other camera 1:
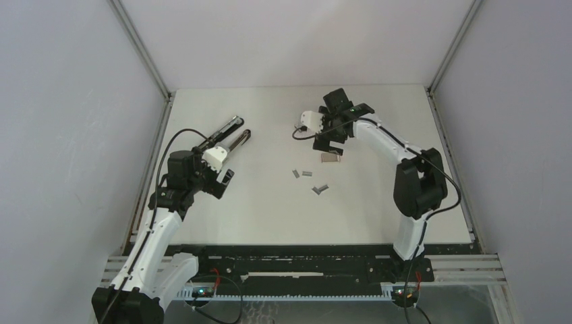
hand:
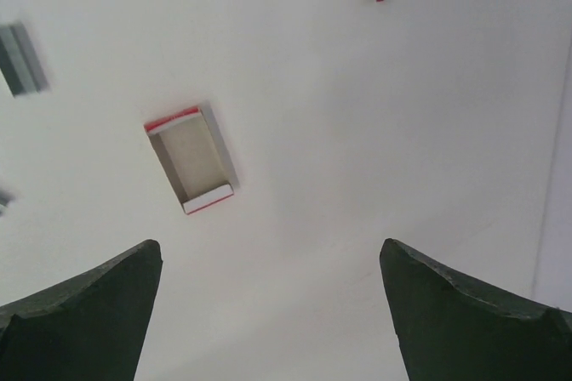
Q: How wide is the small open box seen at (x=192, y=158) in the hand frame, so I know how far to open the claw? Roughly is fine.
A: roughly 0.05 m
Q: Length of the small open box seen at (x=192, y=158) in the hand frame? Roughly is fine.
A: roughly 0.07 m
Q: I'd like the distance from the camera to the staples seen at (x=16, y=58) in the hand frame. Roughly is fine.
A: roughly 0.19 m
